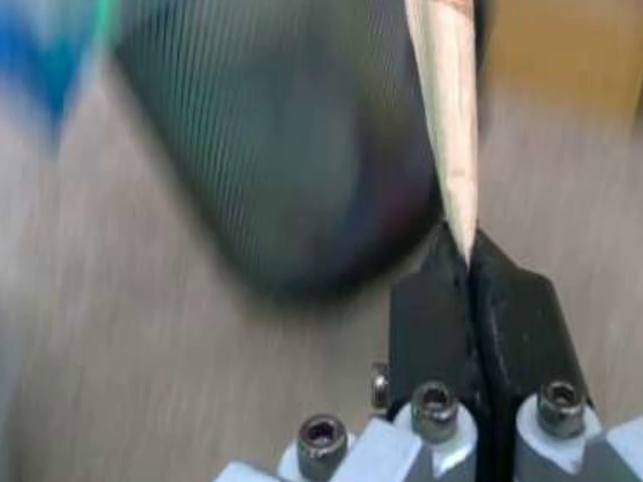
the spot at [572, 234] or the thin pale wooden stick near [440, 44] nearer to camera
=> Going with the thin pale wooden stick near [440, 44].
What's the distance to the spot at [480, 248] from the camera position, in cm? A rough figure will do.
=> 12 cm.
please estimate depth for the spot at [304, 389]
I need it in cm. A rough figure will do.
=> Maybe 33 cm.
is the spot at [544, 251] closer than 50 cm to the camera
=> Yes.
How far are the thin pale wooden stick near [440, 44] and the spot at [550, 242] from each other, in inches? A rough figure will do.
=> approx 9 in
